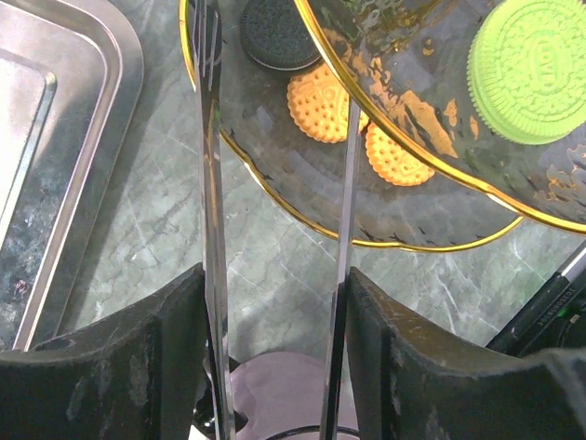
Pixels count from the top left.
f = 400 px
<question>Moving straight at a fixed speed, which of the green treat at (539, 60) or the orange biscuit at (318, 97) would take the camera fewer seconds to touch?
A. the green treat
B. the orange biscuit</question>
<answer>A.</answer>
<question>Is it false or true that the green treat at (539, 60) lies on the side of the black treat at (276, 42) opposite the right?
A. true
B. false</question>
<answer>B.</answer>
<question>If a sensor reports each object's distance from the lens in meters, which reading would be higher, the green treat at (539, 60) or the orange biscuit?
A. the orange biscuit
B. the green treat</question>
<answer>A.</answer>
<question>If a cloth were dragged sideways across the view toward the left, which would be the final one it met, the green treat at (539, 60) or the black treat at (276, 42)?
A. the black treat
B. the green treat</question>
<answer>A.</answer>
